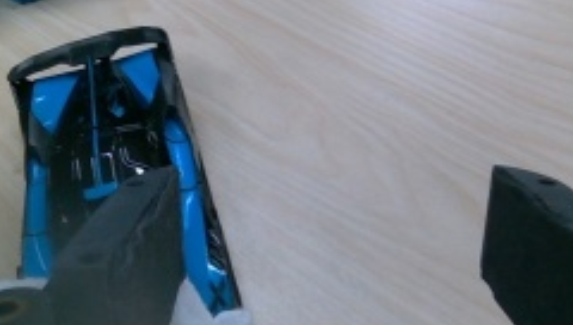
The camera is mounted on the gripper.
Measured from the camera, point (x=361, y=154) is 21.2 cm away.
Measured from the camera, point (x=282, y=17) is 27.5 cm away.
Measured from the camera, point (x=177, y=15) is 28.5 cm away.
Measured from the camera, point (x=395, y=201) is 19.6 cm away.
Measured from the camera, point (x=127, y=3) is 29.7 cm away.
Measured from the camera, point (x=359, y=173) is 20.5 cm away.
